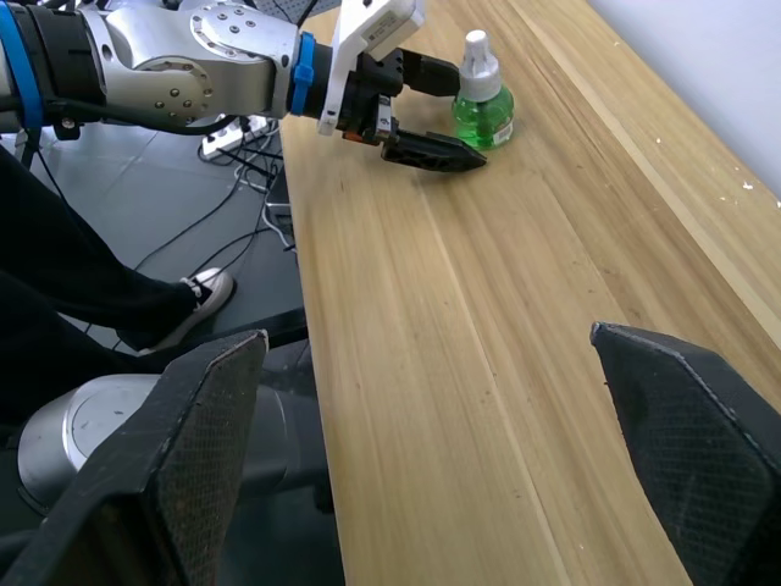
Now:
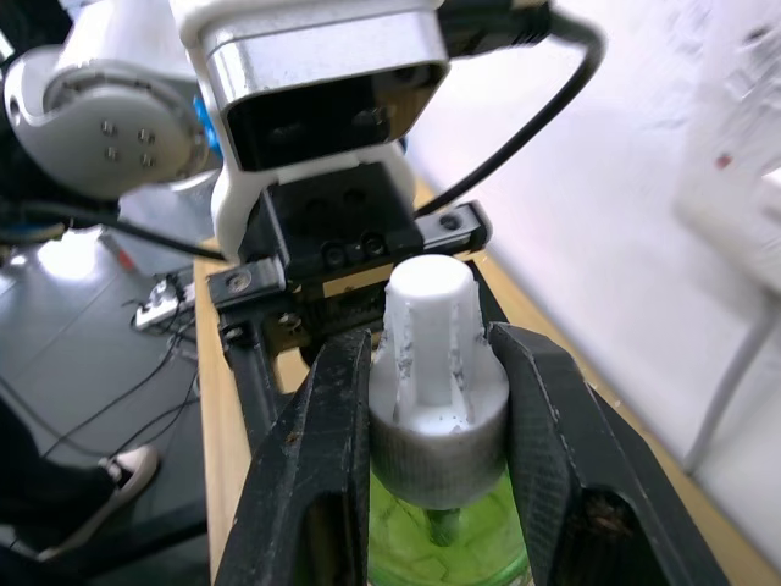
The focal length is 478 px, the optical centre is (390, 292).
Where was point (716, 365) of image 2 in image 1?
out of view
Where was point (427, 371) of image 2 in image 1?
moved
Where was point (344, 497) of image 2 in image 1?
on the gripper
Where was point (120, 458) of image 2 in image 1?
[199, 278]
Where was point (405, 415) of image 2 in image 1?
moved
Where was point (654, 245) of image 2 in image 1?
out of view
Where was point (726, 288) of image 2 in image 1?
out of view
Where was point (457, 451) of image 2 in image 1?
moved
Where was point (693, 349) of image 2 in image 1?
out of view
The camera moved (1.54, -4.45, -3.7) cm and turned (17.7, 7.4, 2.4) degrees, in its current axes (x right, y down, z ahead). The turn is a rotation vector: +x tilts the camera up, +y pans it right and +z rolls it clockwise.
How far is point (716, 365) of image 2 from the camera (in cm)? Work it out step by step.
Match in image 1: out of view, so can't triangulate
Estimated depth ≈ 26.1 cm
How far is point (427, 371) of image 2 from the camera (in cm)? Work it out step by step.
Match in image 1: it moved, so can't triangulate
Estimated depth ≈ 7.6 cm
